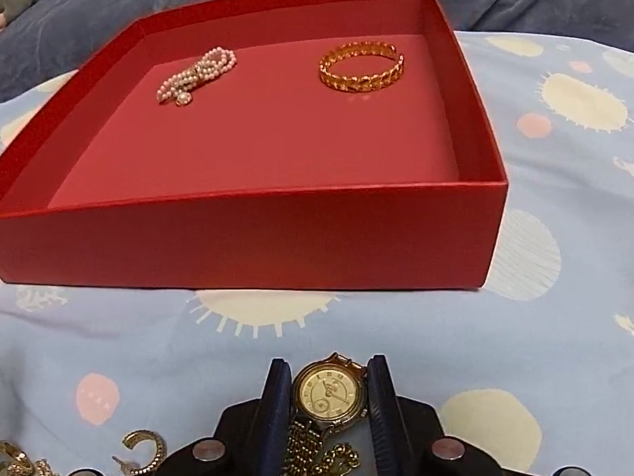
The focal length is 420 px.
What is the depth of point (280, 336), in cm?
14.5
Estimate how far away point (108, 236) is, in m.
0.140
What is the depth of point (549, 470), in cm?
10.6
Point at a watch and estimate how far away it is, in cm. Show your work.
Position in the image: (327, 391)
Endpoints: (316, 361), (346, 428)
Apparent span = √((346 − 316)² + (428 − 361)²) = 73 px
Physical span ≈ 2.2 cm
Depth = focal length × physical span ÷ apparent span = 420 × 2.2 ÷ 73 = 12.7 cm
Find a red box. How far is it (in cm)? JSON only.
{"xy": [339, 168], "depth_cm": 19.9}
